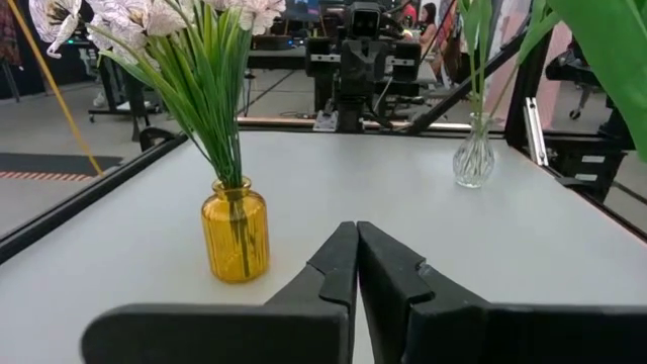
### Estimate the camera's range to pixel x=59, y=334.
approx. 26.8 centimetres

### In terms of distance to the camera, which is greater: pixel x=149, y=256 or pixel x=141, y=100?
pixel x=141, y=100

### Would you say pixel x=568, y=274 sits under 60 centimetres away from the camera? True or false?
true

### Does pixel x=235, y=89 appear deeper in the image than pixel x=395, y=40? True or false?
false

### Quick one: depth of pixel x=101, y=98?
approx. 416.8 centimetres

